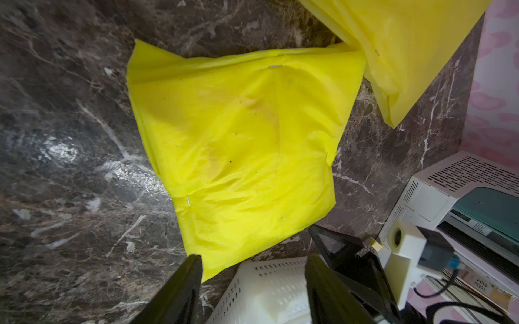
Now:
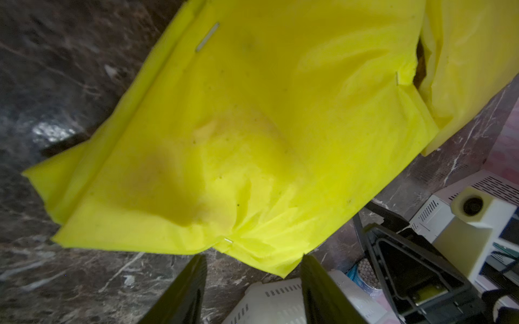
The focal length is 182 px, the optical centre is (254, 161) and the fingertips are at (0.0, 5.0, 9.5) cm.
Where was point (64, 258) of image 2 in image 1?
[78, 220]
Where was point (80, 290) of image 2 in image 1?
[91, 253]
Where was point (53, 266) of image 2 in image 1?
[70, 227]
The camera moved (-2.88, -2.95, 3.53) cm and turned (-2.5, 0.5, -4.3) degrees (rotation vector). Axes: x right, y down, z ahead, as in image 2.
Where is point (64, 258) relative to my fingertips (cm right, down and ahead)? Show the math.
Same point in image 1: (78, 220)
Lens distortion: small
Corrected for the turn = (78, 220) rotated by (2.5, -0.5, 4.3) degrees = (73, 199)
Shift in y = 199 - 258 = -59 px
Pixels from centre = 199 - 161 = 38 px
Depth = (focal length · move down - pixels from centre · move ahead) / shift = (182 · (-2.95) - 38 · 3.53) / (-59) = (-536.9 - 134.14) / (-59) = -671.04 / (-59) = 11.4 cm
Right of the camera ≈ -12.0 cm
Down from the camera ≈ 5.8 cm
Offset = (right, down, depth) - fingertips = (-12.0, 5.8, 11.4) - (0.0, 5.0, 9.5) = (-12.0, 0.8, 1.9) cm
Is that point where the fingertips would close? no
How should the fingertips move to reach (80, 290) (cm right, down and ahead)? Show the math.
Same point in image 1: (91, 253)
Lens distortion: small
Corrected for the turn = (91, 253) rotated by (2.5, -0.5, 4.3) degrees = (85, 232)
Shift in y = 232 - 290 = -58 px
Pixels from centre = 232 - 161 = 71 px
Depth = (focal length · move down - pixels from centre · move ahead) / shift = (182 · (-2.95) - 71 · 3.53) / (-58) = (-536.9 - 250.63) / (-58) = -787.53 / (-58) = 13.6 cm
Right of the camera ≈ -13.0 cm
Down from the camera ≈ 9.1 cm
Offset = (right, down, depth) - fingertips = (-13.0, 9.1, 13.6) - (0.0, 5.0, 9.5) = (-13.0, 4.1, 4.1) cm
Is that point where the fingertips would close? no
